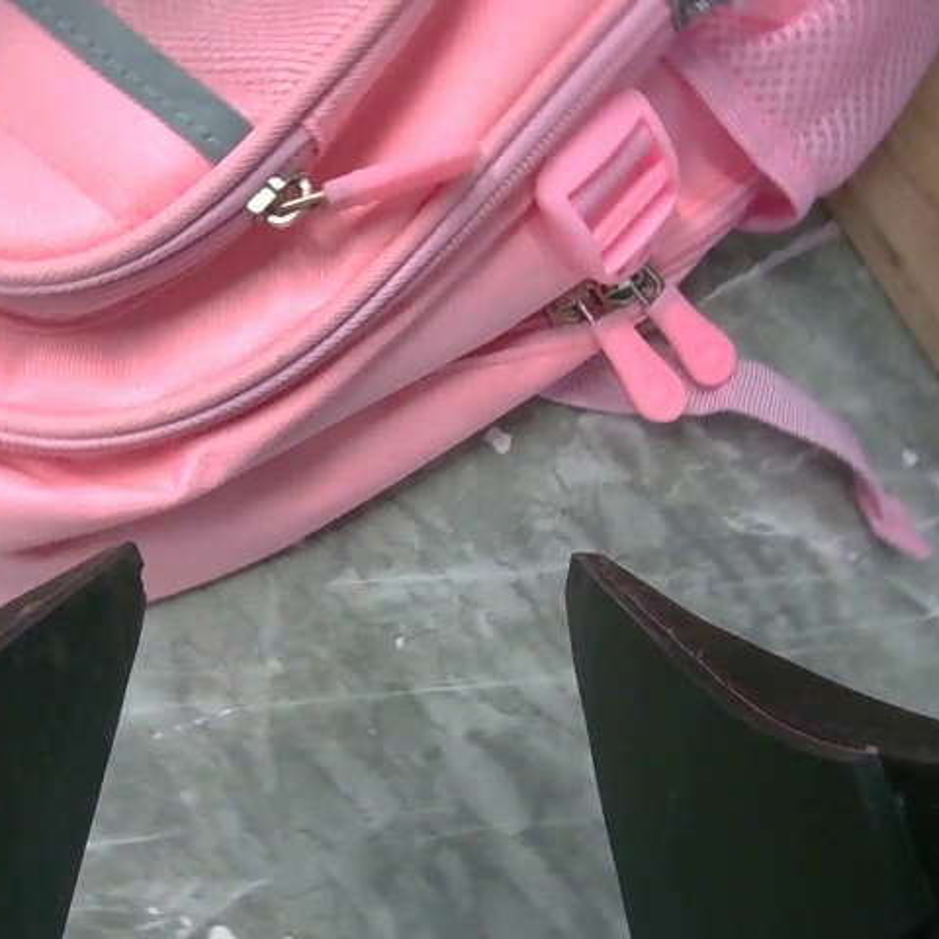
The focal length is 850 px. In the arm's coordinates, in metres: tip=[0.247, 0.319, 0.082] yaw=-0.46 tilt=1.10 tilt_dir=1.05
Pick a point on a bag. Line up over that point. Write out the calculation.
Bag: pixel (36, 282)
Going straight down, the gripper lands at: (332, 601)
Error right in the picture: about -0.057 m
Error up in the picture: about 0.049 m
Picture right, in the arm's axes = (cos(yaw), sin(yaw)) = (cos(-0.46), sin(-0.46)) = (0.896, -0.444)
Picture up, in the arm's axes = (-sin(yaw), cos(yaw)) = (0.444, 0.896)
Move = error right * picture right + error up * picture up = -0.057 * (0.896, -0.444) + 0.049 * (0.444, 0.896) = (-0.029, 0.069) m
New position = tip + move = (0.247, 0.319) + (-0.029, 0.069) = (0.218, 0.388) m
Length of the move = sqrt((-0.029)^2 + 0.069^2) = 0.075 m
Lined up before the move (within 0.02 m)? 0.075 >= 0.02, so no
